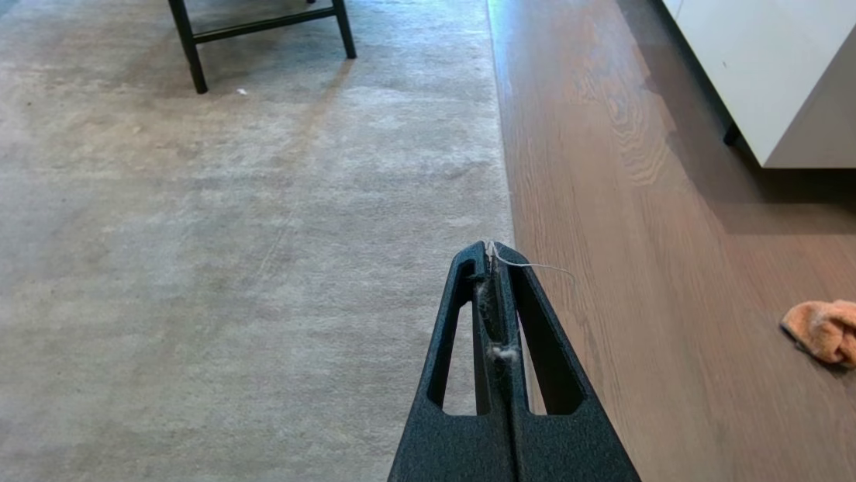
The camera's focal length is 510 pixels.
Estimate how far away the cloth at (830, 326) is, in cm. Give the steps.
Actual size ≈ 10.3 cm
Edges: (823, 362), (836, 300)
Size in the image = √((836 - 823)² + (362 - 300)²) = 63 px
Distance = focal length · actual size / size in the image = 510 · 10.3 / 63 = 83.4 cm
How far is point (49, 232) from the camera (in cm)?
96.9
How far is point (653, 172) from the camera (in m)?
1.104
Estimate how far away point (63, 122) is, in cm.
117.5
